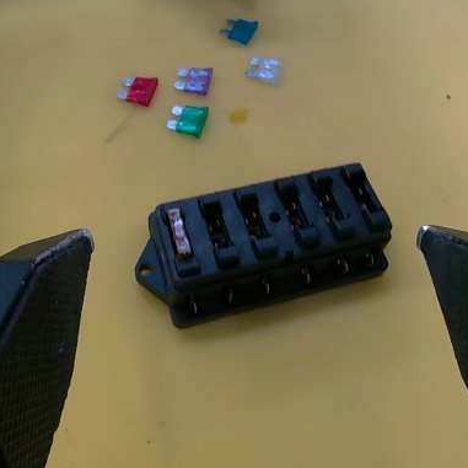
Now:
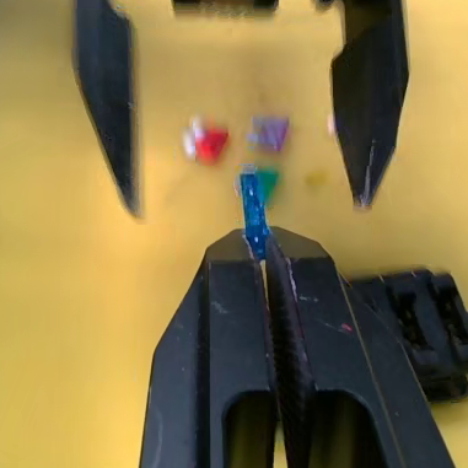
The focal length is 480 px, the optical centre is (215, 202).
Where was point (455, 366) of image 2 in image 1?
[368, 231]
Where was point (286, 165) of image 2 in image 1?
[212, 106]
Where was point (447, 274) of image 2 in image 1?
[357, 163]
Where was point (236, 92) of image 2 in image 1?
[161, 50]
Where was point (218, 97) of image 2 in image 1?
[145, 55]
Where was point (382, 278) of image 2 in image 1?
[303, 172]
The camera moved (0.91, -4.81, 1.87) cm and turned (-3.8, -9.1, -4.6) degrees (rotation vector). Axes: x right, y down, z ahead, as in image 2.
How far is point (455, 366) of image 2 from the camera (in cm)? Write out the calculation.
Same point in image 1: (368, 231)
Lens distortion: small
Without the rotation = (368, 231) rotated by (3.8, 9.1, 4.6) degrees = (455, 216)
Shift in y = 216 − 366 = -150 px
Pixels from centre = 216 − 202 = 14 px
Depth = (focal length × move down − pixels from centre × move ahead) ÷ shift = (480 × (-4.81) − 14 × 1.87) ÷ (-150) = (-2308.8 − 26.18) ÷ (-150) = -2334.98 ÷ (-150) = 15.6 cm
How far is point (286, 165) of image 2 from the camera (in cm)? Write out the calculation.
Same point in image 1: (212, 106)
Lens distortion: small
Without the rotation = (212, 106) rotated by (3.8, 9.1, 4.6) degrees = (299, 74)
Shift in y = 74 − 165 = -91 px
Pixels from centre = 74 − 202 = -128 px
Depth = (focal length × move down − pixels from centre × move ahead) ÷ shift = (480 × (-4.81) − (-128) × 1.87) ÷ (-91) = (-2308.8 − (-239.36)) ÷ (-91) = -2069.44 ÷ (-91) = 22.7 cm
